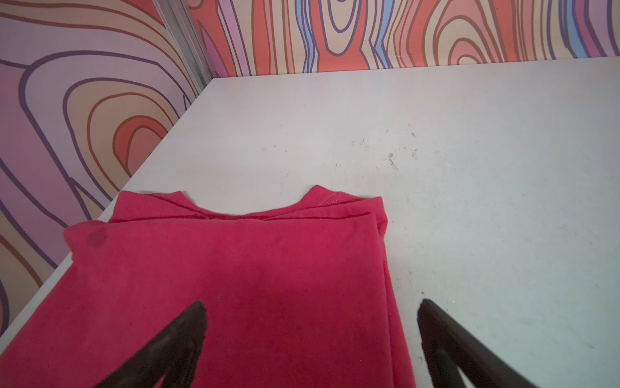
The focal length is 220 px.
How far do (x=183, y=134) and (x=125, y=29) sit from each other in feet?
0.49

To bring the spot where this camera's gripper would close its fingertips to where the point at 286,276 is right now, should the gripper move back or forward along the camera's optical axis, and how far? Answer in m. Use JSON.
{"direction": "forward", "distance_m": 0.066}

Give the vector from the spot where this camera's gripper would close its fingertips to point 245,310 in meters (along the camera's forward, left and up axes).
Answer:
(0.054, 0.044, -0.026)

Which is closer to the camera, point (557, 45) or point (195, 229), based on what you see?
point (195, 229)

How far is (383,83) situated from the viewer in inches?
13.20

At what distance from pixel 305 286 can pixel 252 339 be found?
4.5 centimetres

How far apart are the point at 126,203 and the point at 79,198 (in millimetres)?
109

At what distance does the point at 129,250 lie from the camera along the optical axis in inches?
6.52

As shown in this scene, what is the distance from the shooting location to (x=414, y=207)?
19.4 cm

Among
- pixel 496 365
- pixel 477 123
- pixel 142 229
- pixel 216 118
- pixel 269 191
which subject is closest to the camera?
pixel 496 365

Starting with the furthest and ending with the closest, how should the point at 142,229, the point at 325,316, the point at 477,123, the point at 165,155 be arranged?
1. the point at 165,155
2. the point at 477,123
3. the point at 142,229
4. the point at 325,316

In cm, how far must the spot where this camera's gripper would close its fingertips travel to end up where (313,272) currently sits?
6.7

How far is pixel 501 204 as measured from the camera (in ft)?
0.61

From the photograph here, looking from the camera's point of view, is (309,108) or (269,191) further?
(309,108)

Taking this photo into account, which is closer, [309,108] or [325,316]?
[325,316]

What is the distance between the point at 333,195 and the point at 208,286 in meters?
0.12

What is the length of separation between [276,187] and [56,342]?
7.28 inches

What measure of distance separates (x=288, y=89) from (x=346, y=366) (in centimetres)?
35.0

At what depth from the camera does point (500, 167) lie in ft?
0.69

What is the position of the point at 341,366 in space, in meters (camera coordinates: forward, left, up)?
(0.126, -0.018, -0.095)

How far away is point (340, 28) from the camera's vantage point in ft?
1.20

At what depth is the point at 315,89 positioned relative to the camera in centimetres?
35.0

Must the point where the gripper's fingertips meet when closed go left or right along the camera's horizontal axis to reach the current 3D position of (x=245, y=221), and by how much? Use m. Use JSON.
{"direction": "left", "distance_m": 0.053}

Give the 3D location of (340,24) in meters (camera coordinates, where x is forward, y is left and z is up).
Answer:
(0.361, -0.050, 0.259)

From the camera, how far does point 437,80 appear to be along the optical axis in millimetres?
322

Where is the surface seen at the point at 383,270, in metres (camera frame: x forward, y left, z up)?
(0.151, -0.051, -0.052)

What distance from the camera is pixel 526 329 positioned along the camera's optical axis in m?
0.13
